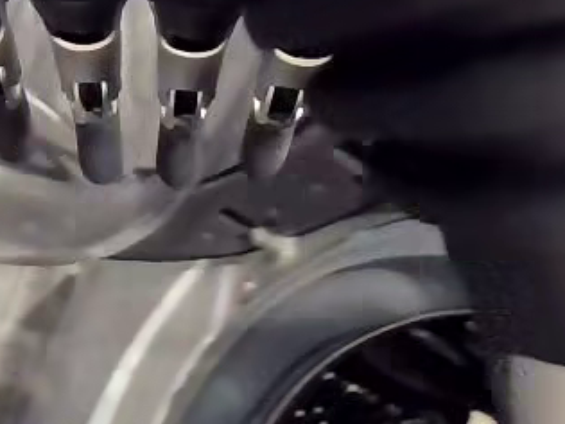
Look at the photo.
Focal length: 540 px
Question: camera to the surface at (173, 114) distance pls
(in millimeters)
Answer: The depth is 138 mm.

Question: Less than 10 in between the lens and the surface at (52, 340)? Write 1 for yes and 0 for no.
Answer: 0

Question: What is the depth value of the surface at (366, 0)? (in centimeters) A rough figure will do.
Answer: Close to 6 cm.

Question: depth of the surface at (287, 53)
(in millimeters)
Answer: It's about 89 mm away.

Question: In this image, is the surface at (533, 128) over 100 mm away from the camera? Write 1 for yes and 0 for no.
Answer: 0

